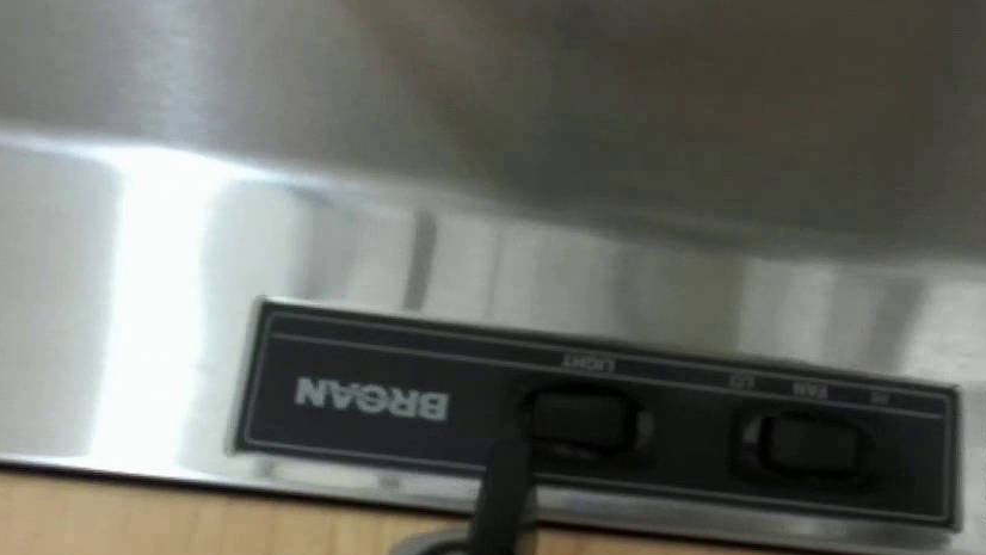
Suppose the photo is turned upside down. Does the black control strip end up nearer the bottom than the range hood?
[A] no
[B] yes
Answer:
[A] no
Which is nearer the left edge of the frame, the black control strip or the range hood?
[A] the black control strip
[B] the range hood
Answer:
[A] the black control strip
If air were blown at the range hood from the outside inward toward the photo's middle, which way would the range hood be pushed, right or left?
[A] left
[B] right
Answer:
[A] left
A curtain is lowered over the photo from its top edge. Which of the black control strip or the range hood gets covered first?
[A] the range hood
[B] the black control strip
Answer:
[A] the range hood
